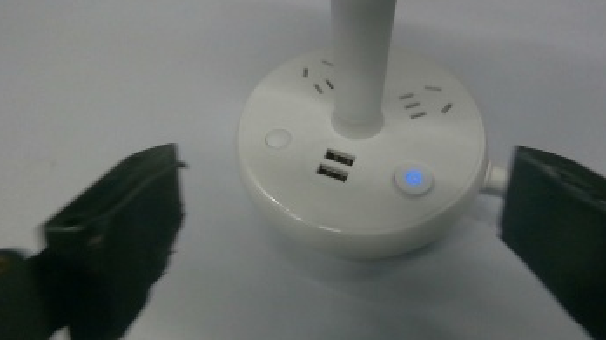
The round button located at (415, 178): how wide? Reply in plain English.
Maybe 0.6 inches.
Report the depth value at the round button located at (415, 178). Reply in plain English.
It's roughly 6.2 inches from the lens.
